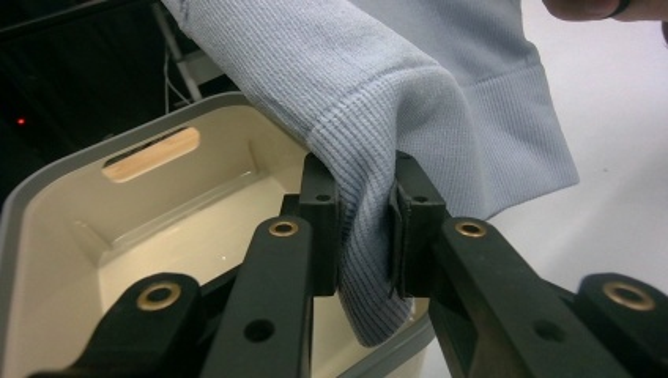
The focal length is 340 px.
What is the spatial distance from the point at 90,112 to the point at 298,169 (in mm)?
1480

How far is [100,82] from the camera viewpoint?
138.1 centimetres

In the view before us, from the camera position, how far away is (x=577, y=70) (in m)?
0.414

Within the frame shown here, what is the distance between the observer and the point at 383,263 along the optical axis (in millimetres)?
97

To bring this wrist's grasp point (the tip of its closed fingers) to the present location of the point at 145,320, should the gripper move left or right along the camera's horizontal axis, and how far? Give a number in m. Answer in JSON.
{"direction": "left", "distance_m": 0.034}

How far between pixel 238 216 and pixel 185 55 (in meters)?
1.511

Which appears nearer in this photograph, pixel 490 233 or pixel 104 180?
pixel 490 233

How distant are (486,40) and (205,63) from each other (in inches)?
67.47

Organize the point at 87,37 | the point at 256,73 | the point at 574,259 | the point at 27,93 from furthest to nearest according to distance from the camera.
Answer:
the point at 87,37
the point at 27,93
the point at 574,259
the point at 256,73

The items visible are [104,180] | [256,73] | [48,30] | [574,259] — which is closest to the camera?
[256,73]

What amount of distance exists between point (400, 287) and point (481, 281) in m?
0.032

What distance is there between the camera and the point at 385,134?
0.096 meters

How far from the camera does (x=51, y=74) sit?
4.083 ft

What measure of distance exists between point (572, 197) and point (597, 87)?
0.190 m

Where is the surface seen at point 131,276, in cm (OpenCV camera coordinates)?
(-16.9, 7.3, 28.4)

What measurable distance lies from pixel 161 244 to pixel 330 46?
274 millimetres

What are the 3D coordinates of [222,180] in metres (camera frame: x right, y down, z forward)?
(-0.112, -0.009, 0.346)

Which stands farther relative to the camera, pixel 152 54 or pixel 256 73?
pixel 152 54

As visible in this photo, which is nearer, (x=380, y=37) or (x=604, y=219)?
(x=380, y=37)

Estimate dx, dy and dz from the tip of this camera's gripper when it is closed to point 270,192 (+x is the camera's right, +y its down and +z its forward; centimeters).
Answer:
(-6.7, 0.8, 22.6)

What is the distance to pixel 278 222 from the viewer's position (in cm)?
7.8

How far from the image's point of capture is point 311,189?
0.089m

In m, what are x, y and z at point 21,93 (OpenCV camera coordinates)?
(-0.994, -0.304, 1.079)

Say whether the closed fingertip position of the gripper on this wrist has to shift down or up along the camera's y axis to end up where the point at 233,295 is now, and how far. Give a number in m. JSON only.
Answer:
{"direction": "down", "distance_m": 0.022}

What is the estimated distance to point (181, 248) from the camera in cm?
29.9

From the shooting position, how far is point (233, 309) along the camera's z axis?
0.053 meters

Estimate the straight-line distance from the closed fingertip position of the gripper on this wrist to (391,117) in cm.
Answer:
2.2
